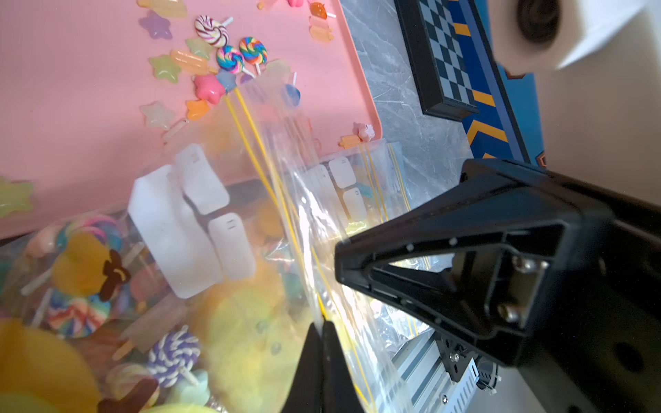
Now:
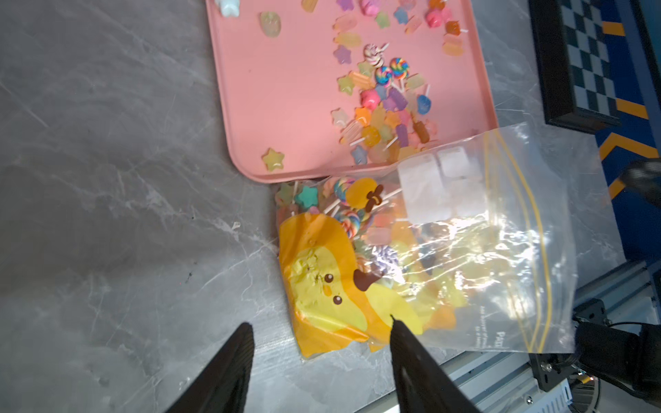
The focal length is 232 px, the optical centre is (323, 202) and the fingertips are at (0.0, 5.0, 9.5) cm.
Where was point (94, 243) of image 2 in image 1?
out of view
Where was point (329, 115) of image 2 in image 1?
[138, 111]
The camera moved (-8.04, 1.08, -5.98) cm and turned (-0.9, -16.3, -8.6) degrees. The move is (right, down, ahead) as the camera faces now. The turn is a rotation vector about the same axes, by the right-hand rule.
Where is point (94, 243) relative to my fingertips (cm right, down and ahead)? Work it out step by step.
In image 1: out of view, so can't triangulate
Estimated depth ≈ 17.9 cm
Right of the camera ≈ -17.7 cm
Down from the camera ≈ 2.9 cm
From the fingertips = (right, down, depth) - fingertips = (-17.7, 2.9, 17.9) - (0.0, 5.0, 9.5) = (-17.7, -2.1, 8.4) cm
Would the fingertips close on that exact spot? no
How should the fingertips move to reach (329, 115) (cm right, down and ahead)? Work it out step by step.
In image 1: (138, 111)
Lens distortion: small
With the camera's turn undone = (138, 111) rotated by (0.9, 16.3, 8.6) degrees = (240, 102)
Shift in x = 240 - 329 = -89 px
Pixels from centre = 240 - 323 = -83 px
Depth = (focal length * move right - pixels from centre * move ahead) / shift = (232 * (-8.04) - (-83) * (-5.98)) / (-89) = (-1865.28 - 496.34) / (-89) = -2361.62 / (-89) = 26.5 cm
Right of the camera ≈ 0.7 cm
Down from the camera ≈ -9.4 cm
From the fingertips = (right, down, depth) - fingertips = (0.7, -9.4, 26.5) - (0.0, 5.0, 9.5) = (0.7, -14.4, 17.0) cm
Would the fingertips close on that exact spot? no
